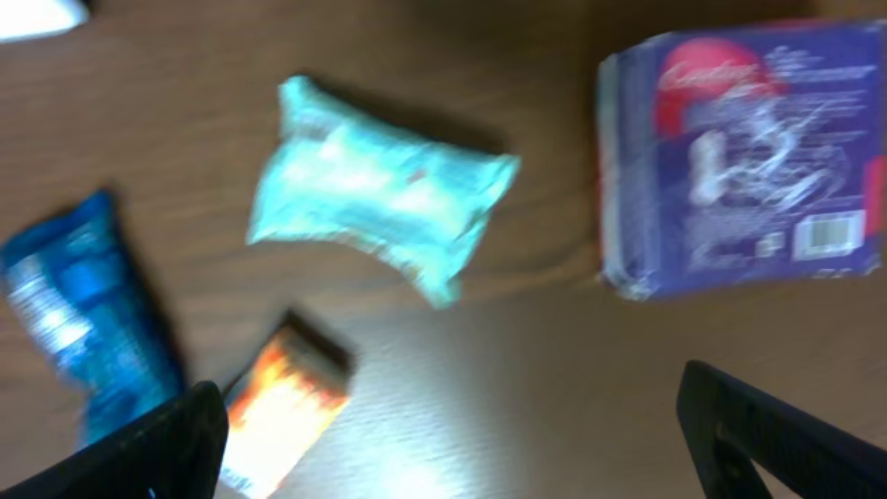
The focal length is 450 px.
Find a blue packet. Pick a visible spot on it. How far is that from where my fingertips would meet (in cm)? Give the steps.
Where the fingertips would meet: pixel (438, 412), depth ≈ 9.5 cm
Blue packet: pixel (370, 187), depth ≈ 22.1 cm
Ahead = object depth - fingertip depth = 22.1 - 9.5 = 12.6 cm
Right of the fingertips ≈ -3.3 cm
Down from the fingertips ≈ -6.4 cm
Straight-line distance = √(ahead² + right² + down²) = √(12.6² + (-3.3)² + (-6.4)²) = 14.5 cm
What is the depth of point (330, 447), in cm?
26.9
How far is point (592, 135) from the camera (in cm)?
25.9
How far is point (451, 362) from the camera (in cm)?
26.8
